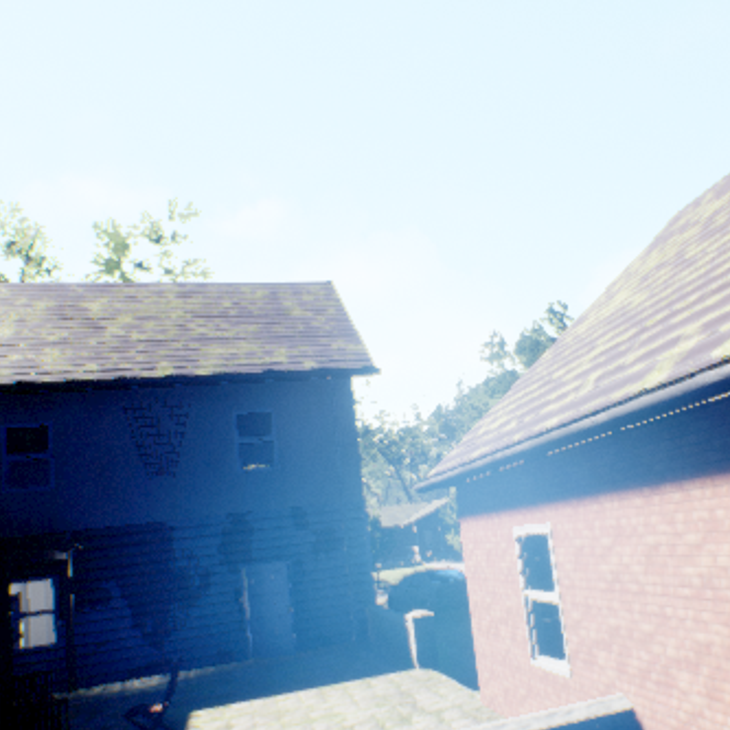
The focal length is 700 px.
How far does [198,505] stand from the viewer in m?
17.5

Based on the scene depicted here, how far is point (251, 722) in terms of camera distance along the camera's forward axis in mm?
10465

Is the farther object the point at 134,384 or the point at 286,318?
the point at 286,318

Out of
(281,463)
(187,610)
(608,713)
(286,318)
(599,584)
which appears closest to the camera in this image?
(608,713)

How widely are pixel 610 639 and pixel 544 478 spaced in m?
1.81

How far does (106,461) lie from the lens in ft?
57.3

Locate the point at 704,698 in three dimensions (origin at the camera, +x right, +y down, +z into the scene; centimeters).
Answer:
(248, 244, 465)

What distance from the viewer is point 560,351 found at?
1021 centimetres

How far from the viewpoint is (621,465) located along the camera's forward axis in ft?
18.7

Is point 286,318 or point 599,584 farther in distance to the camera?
point 286,318

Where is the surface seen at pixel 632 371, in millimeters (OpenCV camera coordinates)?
(2245, 63, 5615)

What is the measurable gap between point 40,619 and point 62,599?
10.4 meters

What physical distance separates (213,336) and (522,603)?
560 inches

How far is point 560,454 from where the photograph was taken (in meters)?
6.82

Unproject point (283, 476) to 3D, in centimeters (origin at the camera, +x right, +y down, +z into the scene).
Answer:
(-195, 290, 1804)

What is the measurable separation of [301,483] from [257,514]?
4.26 feet

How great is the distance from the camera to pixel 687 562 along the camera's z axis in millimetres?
4827

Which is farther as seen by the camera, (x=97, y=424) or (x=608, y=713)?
(x=97, y=424)

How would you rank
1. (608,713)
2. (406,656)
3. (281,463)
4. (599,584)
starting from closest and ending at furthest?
1. (608,713)
2. (599,584)
3. (406,656)
4. (281,463)

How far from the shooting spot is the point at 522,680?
7.96 m

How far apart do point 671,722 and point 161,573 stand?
553 inches

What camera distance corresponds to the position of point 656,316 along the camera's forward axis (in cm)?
665

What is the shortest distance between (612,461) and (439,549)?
71.0 m
